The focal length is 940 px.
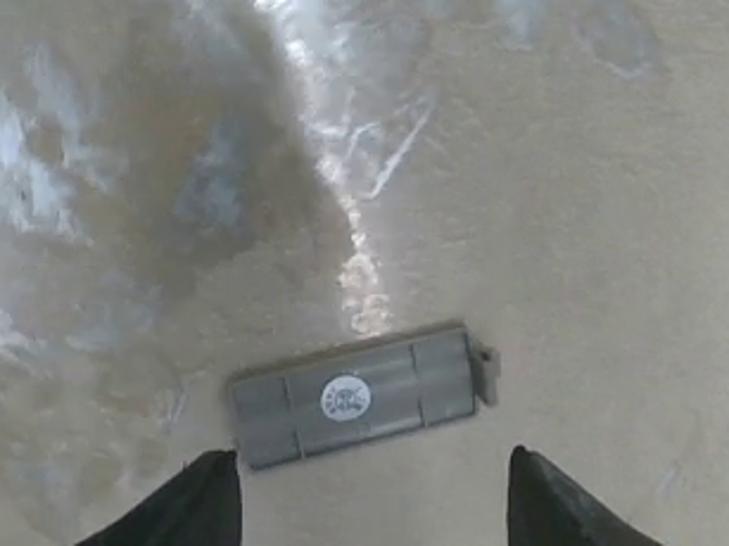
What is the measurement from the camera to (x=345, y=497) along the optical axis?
0.215 m

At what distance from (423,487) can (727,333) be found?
8.3 centimetres

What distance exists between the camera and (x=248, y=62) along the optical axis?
179 millimetres

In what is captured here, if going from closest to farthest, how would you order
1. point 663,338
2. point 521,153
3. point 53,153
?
point 53,153 < point 521,153 < point 663,338

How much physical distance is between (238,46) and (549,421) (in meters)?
0.112

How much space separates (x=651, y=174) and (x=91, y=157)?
0.118 m

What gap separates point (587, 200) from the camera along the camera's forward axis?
205mm

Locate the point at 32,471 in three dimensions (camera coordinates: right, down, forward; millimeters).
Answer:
(-70, 42, 195)

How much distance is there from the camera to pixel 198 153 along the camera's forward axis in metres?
0.182

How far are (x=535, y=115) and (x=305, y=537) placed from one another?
10.9 cm

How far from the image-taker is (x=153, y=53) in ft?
0.573

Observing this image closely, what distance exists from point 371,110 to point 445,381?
0.063 meters

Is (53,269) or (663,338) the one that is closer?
(53,269)

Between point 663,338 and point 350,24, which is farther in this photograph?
point 663,338

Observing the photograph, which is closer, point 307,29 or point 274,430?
point 307,29

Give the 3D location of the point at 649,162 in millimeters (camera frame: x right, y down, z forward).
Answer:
(62, -24, 205)

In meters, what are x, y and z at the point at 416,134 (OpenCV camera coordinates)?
(0.011, -0.028, 0.191)

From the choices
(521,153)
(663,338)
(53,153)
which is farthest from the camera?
(663,338)

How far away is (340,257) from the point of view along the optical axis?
0.642ft

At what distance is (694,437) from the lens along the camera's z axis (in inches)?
9.20

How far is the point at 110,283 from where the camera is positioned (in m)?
0.186

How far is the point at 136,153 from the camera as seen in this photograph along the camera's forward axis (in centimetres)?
18.0

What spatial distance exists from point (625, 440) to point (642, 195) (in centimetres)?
6.2
